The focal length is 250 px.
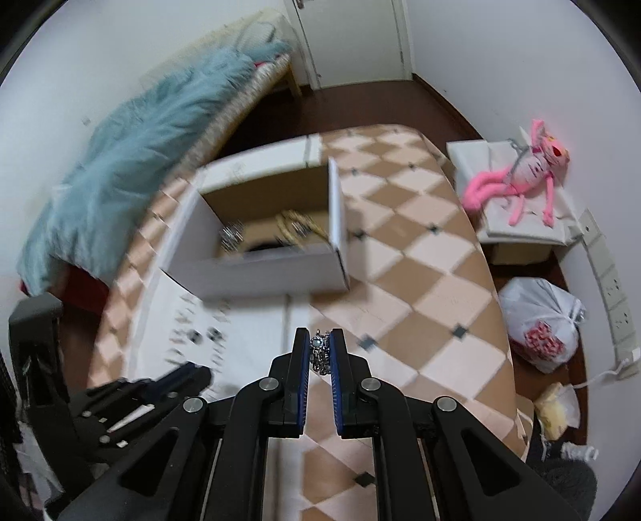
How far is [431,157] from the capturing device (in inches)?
12.49

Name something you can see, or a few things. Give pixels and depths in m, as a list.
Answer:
- white cardboard box [261, 265]: 0.203 m

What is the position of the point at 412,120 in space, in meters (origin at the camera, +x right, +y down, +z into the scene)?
(0.558, -0.906, 1.197)

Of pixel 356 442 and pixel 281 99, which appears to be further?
pixel 281 99

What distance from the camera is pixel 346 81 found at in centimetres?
173.9

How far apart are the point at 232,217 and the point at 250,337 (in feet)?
0.555

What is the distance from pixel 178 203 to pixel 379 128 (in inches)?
16.11

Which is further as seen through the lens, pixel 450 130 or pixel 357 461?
pixel 450 130

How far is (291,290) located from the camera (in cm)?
24.3

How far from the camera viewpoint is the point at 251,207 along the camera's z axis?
0.302m

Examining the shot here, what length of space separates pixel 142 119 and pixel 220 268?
1840mm

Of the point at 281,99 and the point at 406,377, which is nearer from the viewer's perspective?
the point at 406,377

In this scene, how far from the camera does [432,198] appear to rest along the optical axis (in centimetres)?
27.4

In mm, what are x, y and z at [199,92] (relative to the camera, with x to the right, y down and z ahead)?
(-410, -622, 610)

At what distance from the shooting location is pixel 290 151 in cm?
40.4

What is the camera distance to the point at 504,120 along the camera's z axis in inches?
24.97

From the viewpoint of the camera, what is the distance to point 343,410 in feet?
0.220

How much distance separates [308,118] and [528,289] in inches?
63.01
